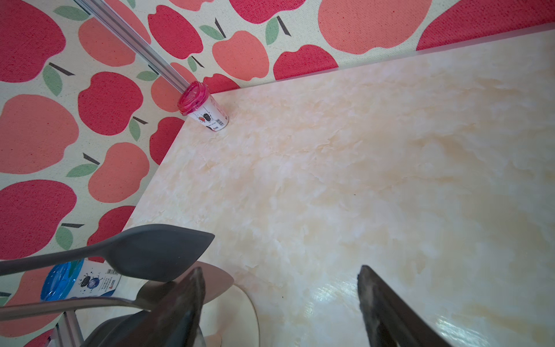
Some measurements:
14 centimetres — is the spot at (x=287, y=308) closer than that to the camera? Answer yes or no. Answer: no
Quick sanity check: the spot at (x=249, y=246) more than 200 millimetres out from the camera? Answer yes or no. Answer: yes
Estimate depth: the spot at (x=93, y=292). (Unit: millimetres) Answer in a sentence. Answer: From where the picture was taken, the spot at (x=93, y=292) is about 442 millimetres away.
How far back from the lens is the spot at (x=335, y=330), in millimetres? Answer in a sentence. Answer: The spot at (x=335, y=330) sits 229 millimetres from the camera.
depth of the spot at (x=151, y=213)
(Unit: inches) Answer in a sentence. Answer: The camera sees the spot at (x=151, y=213) at a depth of 21.7 inches.
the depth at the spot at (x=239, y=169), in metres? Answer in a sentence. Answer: The z-distance from the camera to the spot at (x=239, y=169) is 0.442 metres.
